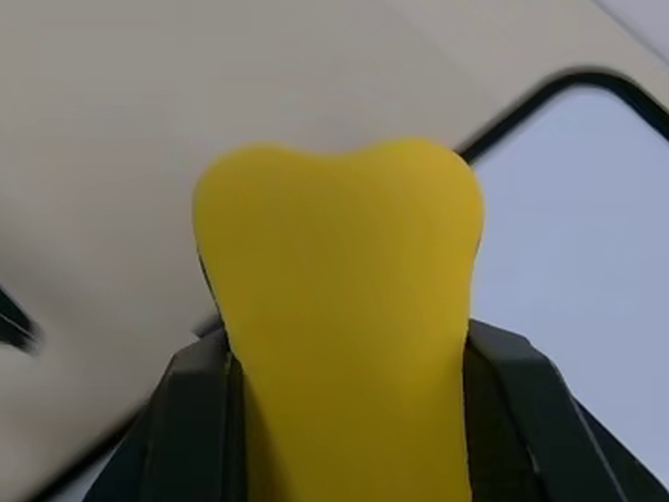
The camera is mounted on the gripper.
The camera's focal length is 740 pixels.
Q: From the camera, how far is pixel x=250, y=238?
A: About 3.6 in from the camera.
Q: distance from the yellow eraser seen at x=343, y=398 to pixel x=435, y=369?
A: Roughly 0.5 in.
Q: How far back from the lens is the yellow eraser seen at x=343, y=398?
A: About 3.5 in.
